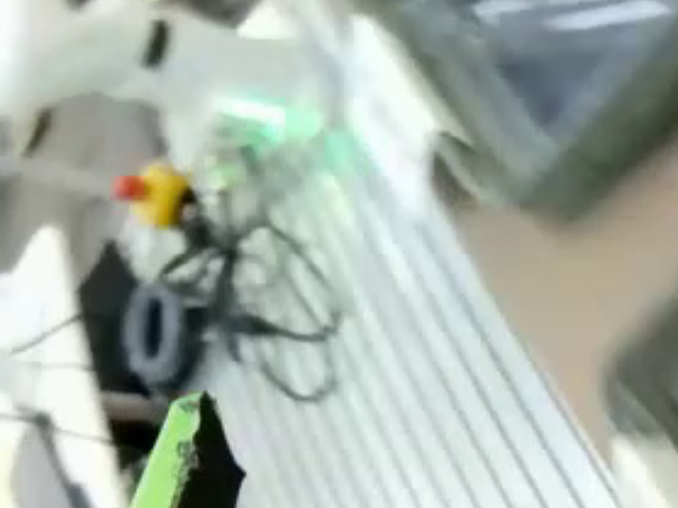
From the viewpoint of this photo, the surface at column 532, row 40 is 60 cm away.
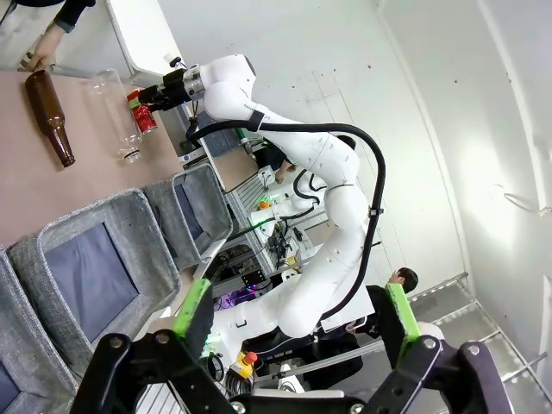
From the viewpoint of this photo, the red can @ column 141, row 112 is 78 cm away.
